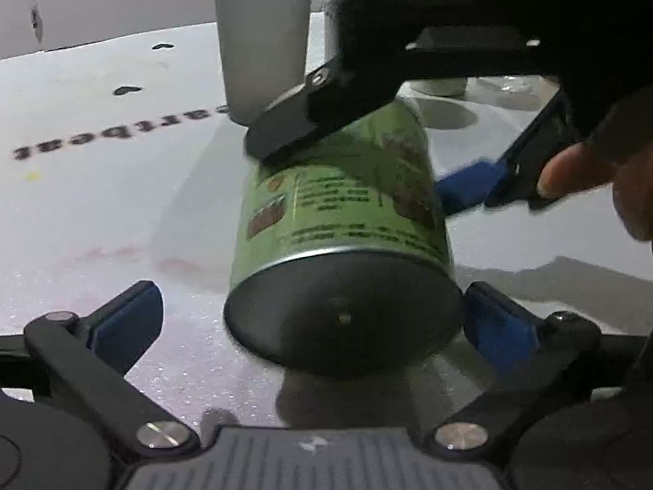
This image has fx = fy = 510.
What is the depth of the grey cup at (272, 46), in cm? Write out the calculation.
Actual size ≈ 6.5 cm
Endpoints: (219, 48), (307, 46)
Apparent size = sqrt((307 - 219)^2 + (48 - 46)^2) = 88 px
Distance from the camera = focal length * actual size / apparent size = 510 * 6.5 / 88 = 37.7 cm
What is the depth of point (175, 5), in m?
1.257
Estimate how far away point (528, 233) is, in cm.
25.8
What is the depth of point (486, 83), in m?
0.487
